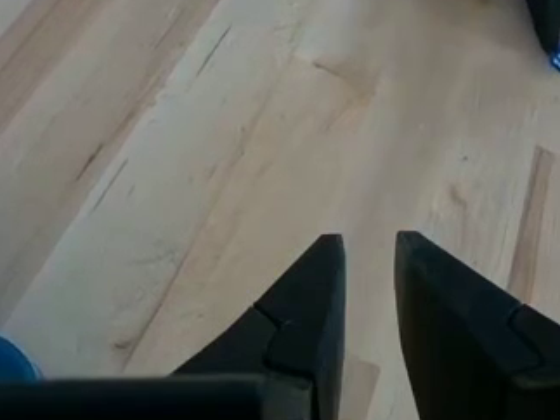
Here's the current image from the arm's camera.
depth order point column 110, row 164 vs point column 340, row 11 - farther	point column 340, row 11
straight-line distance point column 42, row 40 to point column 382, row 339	20 cm
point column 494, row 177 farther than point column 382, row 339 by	4 cm
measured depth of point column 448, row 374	7 cm
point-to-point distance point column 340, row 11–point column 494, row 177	12 cm
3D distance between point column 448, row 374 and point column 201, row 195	18 cm
